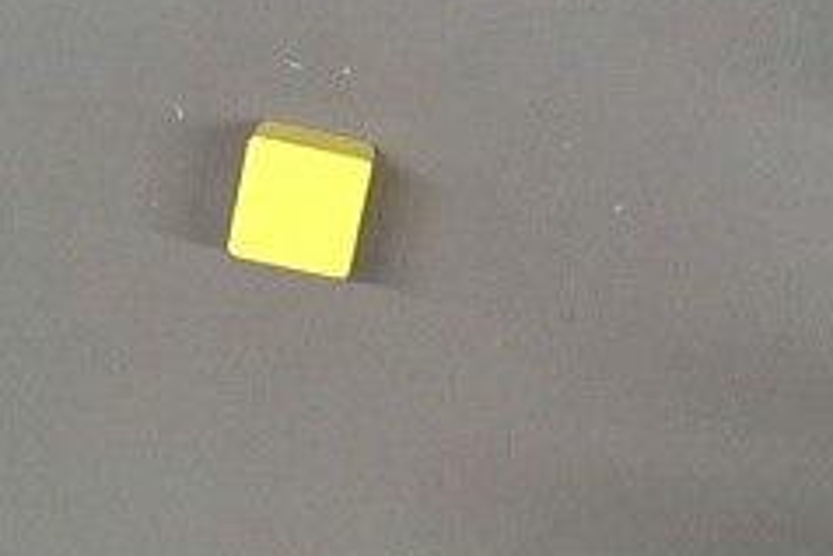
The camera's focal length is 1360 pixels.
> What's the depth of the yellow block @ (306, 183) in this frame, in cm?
In this image, the depth of the yellow block @ (306, 183) is roughly 54.2 centimetres.
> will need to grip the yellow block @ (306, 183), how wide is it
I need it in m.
From the image, the width of the yellow block @ (306, 183) is estimated at 0.050 metres.
